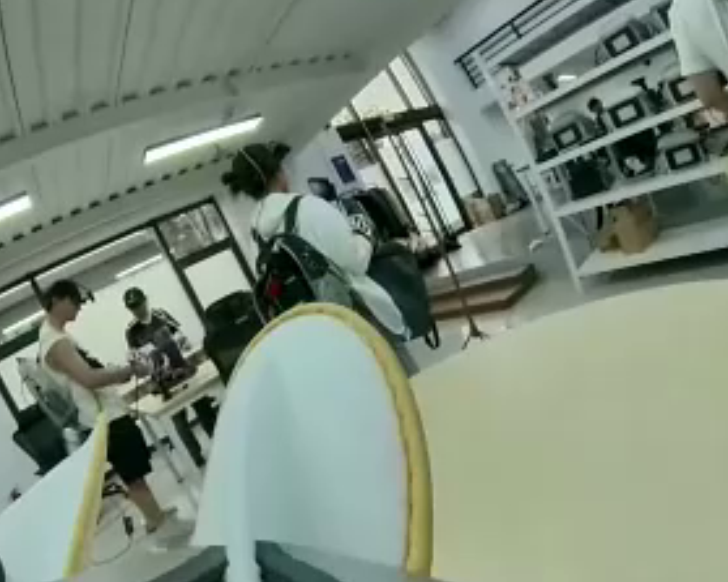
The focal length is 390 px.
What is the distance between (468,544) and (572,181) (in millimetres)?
3486

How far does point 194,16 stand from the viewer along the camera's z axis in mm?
2333

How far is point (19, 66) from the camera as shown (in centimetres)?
163.2

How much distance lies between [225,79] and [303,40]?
0.837 meters

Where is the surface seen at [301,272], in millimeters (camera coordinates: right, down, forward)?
(-212, -66, 1371)

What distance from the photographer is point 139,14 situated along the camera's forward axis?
1.979m

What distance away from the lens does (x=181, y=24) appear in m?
2.331

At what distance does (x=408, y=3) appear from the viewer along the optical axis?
3755 mm

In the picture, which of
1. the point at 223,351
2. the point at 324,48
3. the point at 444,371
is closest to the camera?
the point at 444,371

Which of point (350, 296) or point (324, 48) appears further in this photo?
point (324, 48)

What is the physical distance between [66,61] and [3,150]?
0.851 metres

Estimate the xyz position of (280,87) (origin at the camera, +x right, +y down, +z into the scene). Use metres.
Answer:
(-0.725, -2.032, 3.730)

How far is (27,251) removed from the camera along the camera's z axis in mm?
3445

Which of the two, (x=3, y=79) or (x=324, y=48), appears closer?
(x=3, y=79)

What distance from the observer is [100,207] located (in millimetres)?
4057

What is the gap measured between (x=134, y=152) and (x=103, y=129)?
106.0cm

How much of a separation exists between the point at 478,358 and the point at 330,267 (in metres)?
0.646

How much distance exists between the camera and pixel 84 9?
1.643 meters

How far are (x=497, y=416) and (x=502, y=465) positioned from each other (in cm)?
14.2

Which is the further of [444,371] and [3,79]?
[3,79]

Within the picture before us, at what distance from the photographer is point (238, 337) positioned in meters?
2.284

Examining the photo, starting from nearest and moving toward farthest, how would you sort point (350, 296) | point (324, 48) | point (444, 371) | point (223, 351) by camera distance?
point (444, 371), point (350, 296), point (223, 351), point (324, 48)

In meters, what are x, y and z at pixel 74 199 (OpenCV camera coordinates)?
(-3.058, -1.121, 3.543)
